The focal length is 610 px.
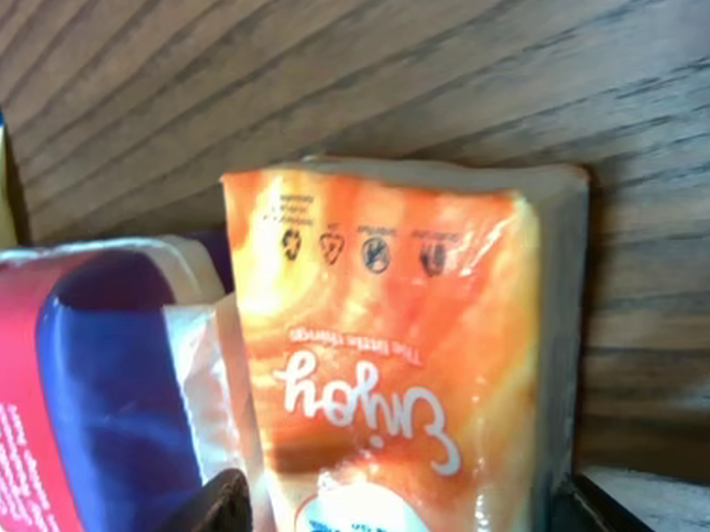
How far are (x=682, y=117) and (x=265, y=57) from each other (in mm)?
76

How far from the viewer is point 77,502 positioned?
9.7 centimetres

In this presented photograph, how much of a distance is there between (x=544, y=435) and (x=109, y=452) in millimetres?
64

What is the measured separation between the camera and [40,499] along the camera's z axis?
4.05 inches

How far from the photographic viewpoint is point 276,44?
4.62 inches

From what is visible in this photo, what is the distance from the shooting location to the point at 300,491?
99mm

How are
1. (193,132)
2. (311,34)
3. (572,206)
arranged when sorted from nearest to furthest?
(572,206) → (311,34) → (193,132)

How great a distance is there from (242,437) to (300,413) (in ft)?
0.050

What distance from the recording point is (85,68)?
156 millimetres

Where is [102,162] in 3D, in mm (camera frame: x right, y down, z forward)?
(-66, -27, 164)

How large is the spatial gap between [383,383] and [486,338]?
18 millimetres

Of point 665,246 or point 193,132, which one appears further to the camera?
point 193,132

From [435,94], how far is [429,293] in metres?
0.040

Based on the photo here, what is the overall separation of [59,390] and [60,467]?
1.4 centimetres

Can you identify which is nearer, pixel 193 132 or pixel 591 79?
pixel 591 79

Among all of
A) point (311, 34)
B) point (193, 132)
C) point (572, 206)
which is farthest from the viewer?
point (193, 132)

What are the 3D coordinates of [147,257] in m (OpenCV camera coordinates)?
(-0.036, -0.001, 0.108)

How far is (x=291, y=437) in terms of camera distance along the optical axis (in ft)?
0.317

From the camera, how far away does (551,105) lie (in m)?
0.089

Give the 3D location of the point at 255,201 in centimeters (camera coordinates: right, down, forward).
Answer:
(-1.4, -0.9, 9.0)

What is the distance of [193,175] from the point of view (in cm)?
14.3

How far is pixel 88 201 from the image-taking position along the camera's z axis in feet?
0.569
